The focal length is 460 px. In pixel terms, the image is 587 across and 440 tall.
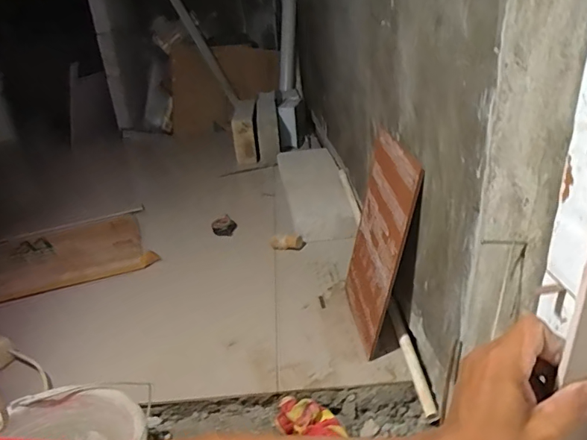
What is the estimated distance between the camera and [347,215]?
4.560 ft

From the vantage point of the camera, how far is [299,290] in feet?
3.800

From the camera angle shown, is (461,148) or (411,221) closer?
(461,148)

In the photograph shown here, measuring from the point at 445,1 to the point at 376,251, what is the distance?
49.3cm

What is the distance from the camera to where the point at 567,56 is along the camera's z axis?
14.88 inches

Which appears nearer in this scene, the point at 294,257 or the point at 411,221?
the point at 411,221

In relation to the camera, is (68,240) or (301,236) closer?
(301,236)

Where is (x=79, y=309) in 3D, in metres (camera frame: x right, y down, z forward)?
(-0.596, 0.249, 1.287)

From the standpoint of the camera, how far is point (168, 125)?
8.958 ft

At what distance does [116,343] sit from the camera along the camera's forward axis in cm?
130.3

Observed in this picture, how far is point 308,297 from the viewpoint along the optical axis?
1125mm

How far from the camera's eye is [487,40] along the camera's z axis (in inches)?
19.84

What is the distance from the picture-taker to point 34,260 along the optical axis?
143.6 centimetres

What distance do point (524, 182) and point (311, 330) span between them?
65.0 cm

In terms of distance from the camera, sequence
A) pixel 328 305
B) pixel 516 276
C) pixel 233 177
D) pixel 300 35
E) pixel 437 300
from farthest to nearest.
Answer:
1. pixel 300 35
2. pixel 233 177
3. pixel 328 305
4. pixel 437 300
5. pixel 516 276

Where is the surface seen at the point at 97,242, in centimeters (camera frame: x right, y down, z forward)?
(-62.3, 7.0, 147.0)

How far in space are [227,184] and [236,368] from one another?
3.963 ft

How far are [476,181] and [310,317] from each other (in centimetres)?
59.6

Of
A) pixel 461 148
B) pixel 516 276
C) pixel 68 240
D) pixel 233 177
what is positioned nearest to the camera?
pixel 516 276

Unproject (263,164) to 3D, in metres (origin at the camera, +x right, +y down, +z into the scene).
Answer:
(-0.129, -0.241, 2.013)

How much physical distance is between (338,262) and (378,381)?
47.0 cm

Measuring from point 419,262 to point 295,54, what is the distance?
2.185 meters

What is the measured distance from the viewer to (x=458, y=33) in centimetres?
57.4
